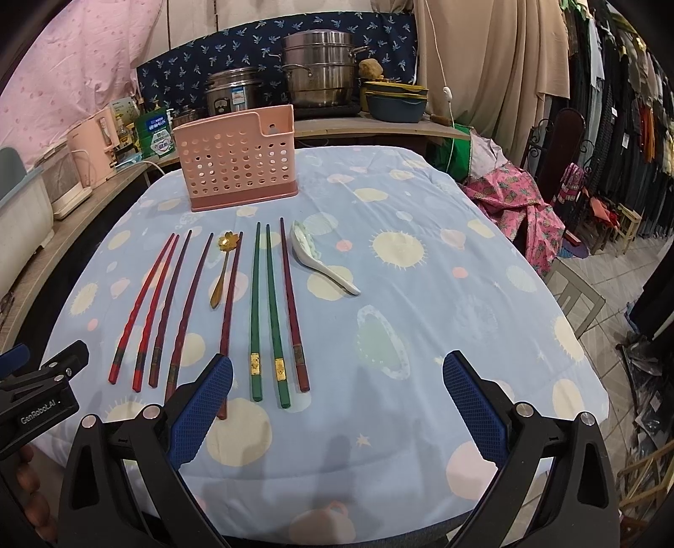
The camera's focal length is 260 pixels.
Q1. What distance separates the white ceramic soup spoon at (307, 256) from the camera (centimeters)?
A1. 27.5 centimeters

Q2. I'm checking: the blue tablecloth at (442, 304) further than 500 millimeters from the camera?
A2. No

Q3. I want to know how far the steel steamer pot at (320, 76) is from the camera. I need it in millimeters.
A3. 704 millimeters

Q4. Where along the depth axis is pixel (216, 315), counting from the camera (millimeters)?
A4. 233 millimeters

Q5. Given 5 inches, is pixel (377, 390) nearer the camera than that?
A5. No

